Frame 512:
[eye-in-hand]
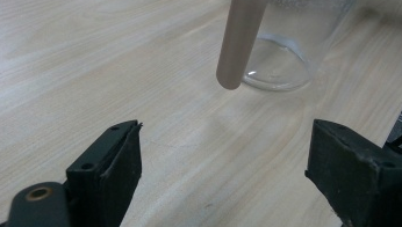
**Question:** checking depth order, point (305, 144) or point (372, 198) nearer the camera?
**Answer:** Point (372, 198)

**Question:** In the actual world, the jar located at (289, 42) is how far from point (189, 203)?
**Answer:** Around 117 millimetres

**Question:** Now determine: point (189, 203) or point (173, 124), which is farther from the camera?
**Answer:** Point (173, 124)

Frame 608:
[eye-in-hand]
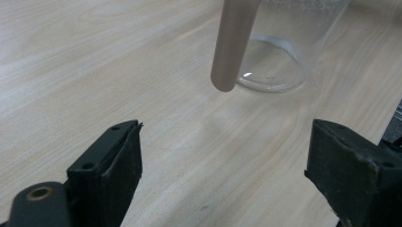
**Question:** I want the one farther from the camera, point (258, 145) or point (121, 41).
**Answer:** Point (121, 41)

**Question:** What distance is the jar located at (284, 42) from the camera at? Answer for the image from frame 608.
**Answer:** Around 162 millimetres

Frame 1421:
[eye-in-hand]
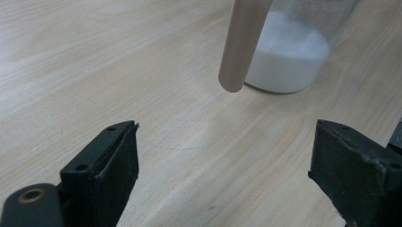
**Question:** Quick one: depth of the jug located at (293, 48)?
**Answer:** Around 164 millimetres

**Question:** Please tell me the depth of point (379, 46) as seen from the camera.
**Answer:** Around 252 millimetres

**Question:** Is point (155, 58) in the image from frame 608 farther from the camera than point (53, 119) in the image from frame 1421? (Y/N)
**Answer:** Y

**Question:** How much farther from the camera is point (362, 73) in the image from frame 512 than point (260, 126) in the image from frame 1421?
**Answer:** 46 millimetres

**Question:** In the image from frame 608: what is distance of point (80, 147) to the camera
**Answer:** Around 154 millimetres

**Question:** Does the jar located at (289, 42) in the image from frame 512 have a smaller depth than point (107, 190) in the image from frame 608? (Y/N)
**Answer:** N

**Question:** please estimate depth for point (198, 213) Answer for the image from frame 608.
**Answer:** Around 134 millimetres

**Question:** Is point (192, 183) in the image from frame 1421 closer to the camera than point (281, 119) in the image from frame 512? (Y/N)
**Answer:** Y

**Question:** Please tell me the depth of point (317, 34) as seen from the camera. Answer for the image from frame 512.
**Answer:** Around 160 millimetres

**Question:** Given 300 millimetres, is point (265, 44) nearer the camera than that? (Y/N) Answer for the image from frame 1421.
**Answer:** Y

